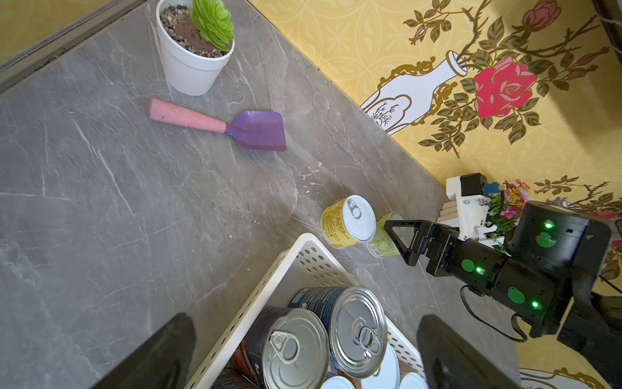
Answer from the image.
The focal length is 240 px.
[request] Find the distance between point (x=130, y=5) and the camera. Report lengths in millimeters.
[reply] 386
[request] At what distance from the camera does point (x=313, y=126) appear? Report lengths in millimeters.
[reply] 491
[request] Looking at this photo, what's the depth of point (x=415, y=39)? Report lengths in millimeters.
[reply] 490
[request] Am I right that point (x=74, y=298) is closer to the camera than point (x=340, y=97), or not?
[reply] yes
[request] Distance between point (x=415, y=39) and point (x=340, y=97) please
Report lengths in millimeters.
[reply] 183
[request] What's the distance between point (x=342, y=342) and point (x=313, y=126)? Report lengths in millimeters.
[reply] 369
[request] I want to know how far point (x=92, y=263) is from the camera. Report lengths in millimeters.
[reply] 238
[request] I'd like the distance from the camera to point (x=342, y=342). Report lengths in millimeters.
[reply] 255
